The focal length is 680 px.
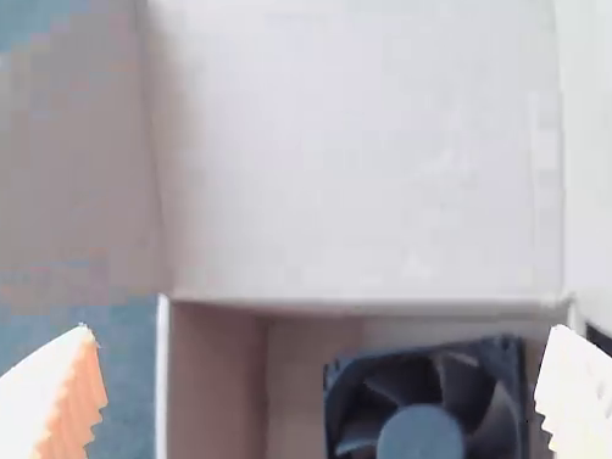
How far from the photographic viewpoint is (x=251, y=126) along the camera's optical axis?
0.243 meters

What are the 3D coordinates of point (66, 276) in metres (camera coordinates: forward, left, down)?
(0.231, 0.087, 0.017)

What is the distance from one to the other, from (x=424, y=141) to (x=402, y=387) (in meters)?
0.128

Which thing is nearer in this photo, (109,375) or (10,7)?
(109,375)

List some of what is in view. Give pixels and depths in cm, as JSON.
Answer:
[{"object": "upright lid", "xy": [352, 143], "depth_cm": 23.1}, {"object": "fan", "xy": [426, 440], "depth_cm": 26.7}]

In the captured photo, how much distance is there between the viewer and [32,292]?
0.220 m

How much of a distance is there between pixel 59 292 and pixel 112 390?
197mm

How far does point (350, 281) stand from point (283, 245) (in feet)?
0.094

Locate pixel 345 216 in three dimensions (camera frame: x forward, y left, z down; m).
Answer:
(0.238, -0.014, -0.005)

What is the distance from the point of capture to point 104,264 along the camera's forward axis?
244 mm

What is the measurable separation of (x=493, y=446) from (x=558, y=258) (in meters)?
0.107

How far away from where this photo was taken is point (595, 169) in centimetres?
17.6

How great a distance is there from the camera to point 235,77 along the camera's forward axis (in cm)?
24.0

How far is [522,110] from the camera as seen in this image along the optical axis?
20.5 centimetres

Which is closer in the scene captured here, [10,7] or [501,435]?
[501,435]

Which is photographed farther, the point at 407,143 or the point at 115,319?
the point at 115,319

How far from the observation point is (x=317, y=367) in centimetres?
34.6

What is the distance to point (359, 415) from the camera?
11.84 inches
